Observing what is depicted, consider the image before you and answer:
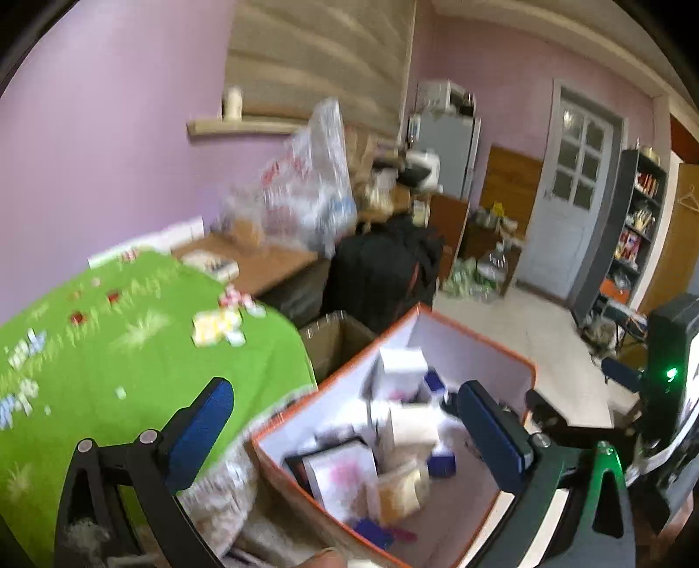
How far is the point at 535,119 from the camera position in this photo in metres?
1.439

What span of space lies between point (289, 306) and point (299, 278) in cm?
12.2

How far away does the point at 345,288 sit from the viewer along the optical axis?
594 millimetres

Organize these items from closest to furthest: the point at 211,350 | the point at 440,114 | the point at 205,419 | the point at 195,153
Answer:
the point at 205,419
the point at 211,350
the point at 195,153
the point at 440,114

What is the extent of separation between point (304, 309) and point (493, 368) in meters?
0.957

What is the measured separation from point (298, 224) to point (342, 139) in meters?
0.261

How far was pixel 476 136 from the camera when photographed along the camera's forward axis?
55.94 inches

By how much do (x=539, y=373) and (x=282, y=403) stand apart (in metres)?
1.589

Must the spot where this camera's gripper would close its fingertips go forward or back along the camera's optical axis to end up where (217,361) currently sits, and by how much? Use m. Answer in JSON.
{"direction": "forward", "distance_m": 0.108}

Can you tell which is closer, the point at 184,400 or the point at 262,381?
the point at 184,400

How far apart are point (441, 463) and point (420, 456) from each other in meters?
0.055

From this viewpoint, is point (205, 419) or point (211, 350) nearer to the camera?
point (205, 419)

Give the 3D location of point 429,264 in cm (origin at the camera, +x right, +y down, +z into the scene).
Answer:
(24.2, -10.5, 74.3)

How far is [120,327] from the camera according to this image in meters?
0.247

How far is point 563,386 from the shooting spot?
45.49 inches

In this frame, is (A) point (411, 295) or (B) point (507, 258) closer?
(A) point (411, 295)

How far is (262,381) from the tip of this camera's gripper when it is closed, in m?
0.156

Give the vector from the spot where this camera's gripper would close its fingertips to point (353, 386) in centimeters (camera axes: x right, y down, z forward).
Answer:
(1.1, 8.4, 22.8)

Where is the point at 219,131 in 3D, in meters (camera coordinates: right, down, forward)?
(-0.301, -0.404, 0.496)

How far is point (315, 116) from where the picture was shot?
21.89 inches

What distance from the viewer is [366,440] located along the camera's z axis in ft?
1.138

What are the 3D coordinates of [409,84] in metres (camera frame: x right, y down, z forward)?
(0.441, -1.499, 1.385)

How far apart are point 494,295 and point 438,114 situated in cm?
138.8

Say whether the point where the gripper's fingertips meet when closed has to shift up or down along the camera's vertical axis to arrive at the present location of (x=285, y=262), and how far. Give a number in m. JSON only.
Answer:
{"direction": "up", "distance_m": 0.111}

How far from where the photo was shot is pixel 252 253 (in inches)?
20.86

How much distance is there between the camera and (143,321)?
26.3cm

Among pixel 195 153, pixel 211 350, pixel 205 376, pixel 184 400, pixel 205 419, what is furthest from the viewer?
pixel 195 153
